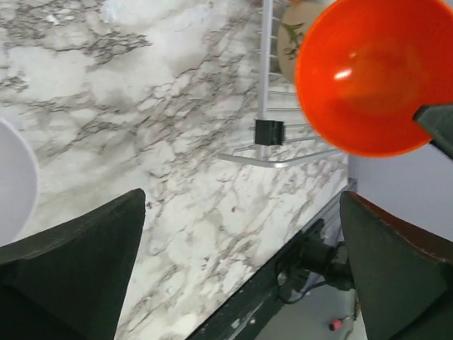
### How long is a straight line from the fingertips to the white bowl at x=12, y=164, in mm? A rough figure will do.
about 177 mm

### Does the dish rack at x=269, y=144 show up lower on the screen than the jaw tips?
no

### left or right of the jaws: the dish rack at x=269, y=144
right

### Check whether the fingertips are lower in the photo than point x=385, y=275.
no

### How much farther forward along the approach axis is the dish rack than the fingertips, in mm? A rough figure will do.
about 177 mm

